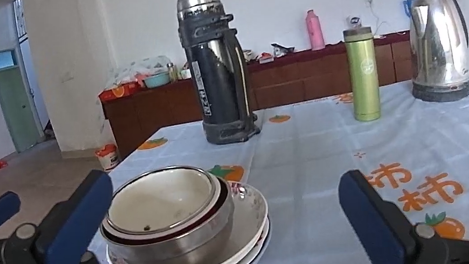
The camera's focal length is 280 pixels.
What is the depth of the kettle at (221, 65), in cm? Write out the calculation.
Actual span ≈ 11.9 cm
Opposite edges: (191, 74), (244, 60)
Span in the image = √((244 - 191)² + (74 - 60)²) = 55 px
Distance from the camera = focal length × actual span / span in the image = 280 × 11.9 / 55 = 60.6 cm
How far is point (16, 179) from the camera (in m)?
3.074
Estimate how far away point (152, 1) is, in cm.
277.4
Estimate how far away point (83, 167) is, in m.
3.077
